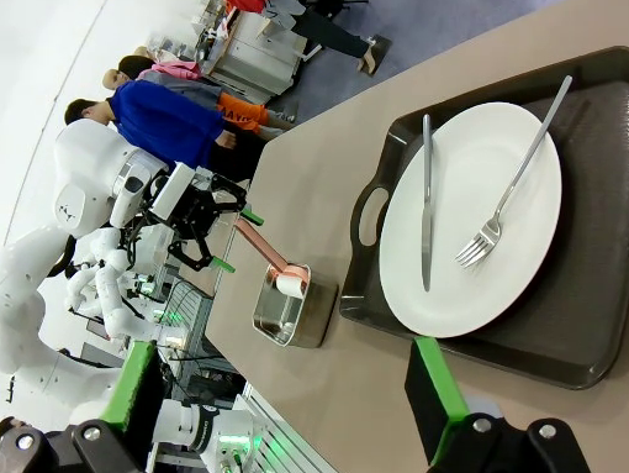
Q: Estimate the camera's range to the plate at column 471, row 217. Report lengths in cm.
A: The range from the camera to the plate at column 471, row 217 is 45.0 cm.
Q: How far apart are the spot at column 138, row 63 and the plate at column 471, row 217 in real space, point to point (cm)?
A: In the real scene, the spot at column 138, row 63 and the plate at column 471, row 217 are separated by 324.3 cm, point to point.
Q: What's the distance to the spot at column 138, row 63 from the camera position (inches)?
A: The camera sees the spot at column 138, row 63 at a depth of 119.4 in.
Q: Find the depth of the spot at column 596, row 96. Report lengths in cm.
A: From the lens, the spot at column 596, row 96 is about 34.9 cm away.
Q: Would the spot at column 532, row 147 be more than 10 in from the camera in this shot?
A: Yes.
